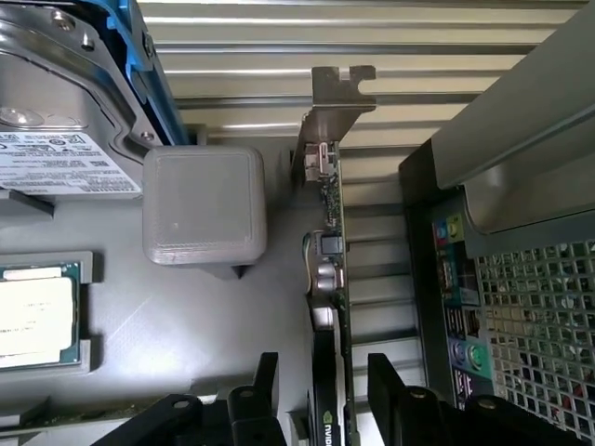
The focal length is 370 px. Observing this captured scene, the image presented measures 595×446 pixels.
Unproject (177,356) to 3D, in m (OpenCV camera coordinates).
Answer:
(-0.068, 0.073, 0.207)

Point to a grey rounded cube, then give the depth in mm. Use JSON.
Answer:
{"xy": [204, 205], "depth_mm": 84}

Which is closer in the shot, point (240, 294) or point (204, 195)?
point (204, 195)

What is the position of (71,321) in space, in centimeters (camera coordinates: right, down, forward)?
(-11.8, 4.9, 19.0)

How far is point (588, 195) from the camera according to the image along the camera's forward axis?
120 millimetres

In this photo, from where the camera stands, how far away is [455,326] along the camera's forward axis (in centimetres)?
20.8

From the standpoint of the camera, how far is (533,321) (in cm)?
15.1

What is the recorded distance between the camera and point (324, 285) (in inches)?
5.99

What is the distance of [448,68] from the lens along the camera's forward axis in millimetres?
272

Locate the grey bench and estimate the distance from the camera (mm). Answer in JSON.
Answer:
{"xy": [187, 353], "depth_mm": 208}

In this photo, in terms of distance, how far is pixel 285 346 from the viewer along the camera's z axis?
0.216 meters

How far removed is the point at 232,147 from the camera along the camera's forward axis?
88 millimetres

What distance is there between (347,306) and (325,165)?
2.23 inches

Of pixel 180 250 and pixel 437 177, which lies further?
pixel 437 177

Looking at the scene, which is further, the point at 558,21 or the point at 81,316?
the point at 558,21

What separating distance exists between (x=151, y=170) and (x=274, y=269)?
0.476 ft

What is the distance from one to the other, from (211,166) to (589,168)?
121mm

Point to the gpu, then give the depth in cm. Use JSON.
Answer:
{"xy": [331, 252], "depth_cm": 14.9}

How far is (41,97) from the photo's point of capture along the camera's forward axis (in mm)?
103

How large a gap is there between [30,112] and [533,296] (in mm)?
195
